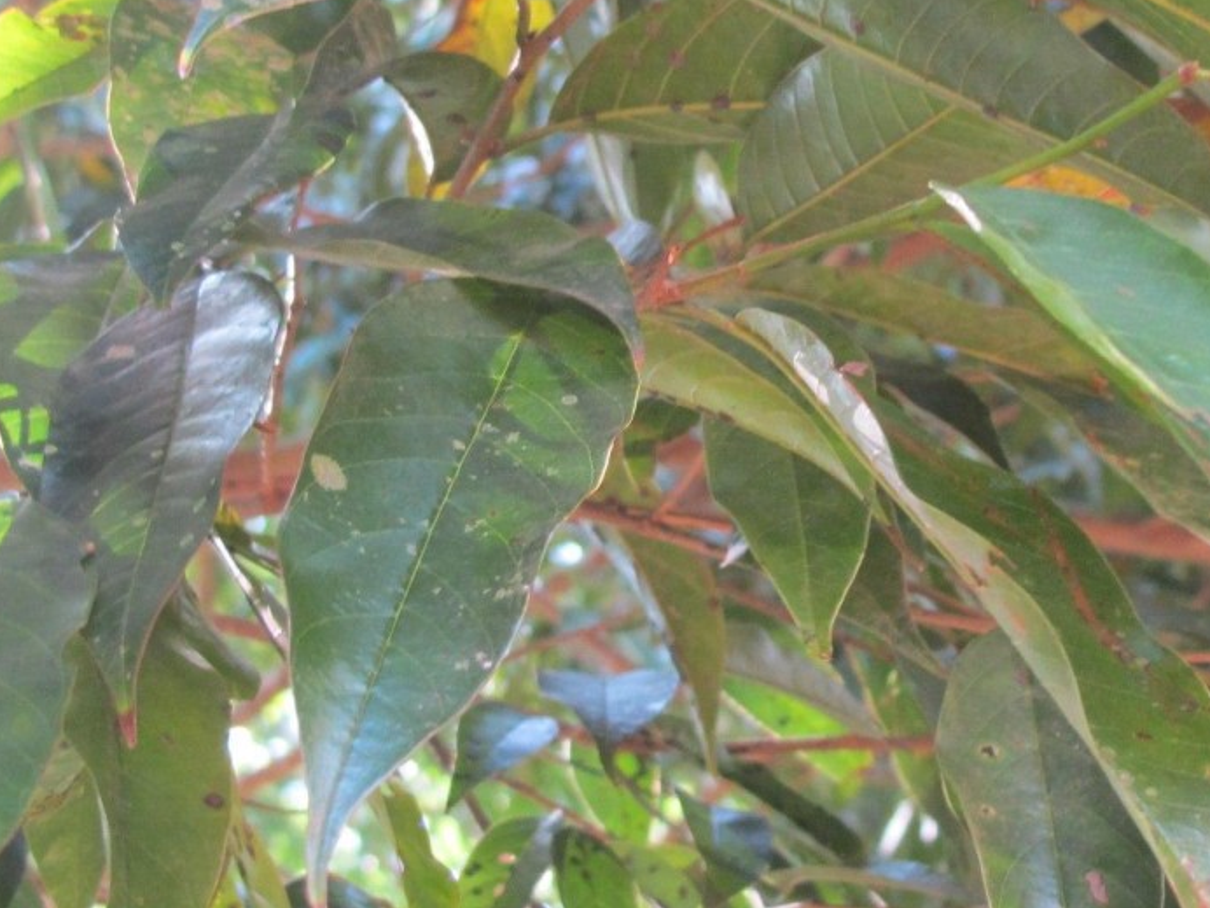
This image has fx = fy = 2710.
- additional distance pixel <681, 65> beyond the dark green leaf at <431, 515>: 3.2 inches
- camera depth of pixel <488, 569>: 11.6 inches
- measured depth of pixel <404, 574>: 11.5 inches
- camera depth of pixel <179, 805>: 12.5 inches
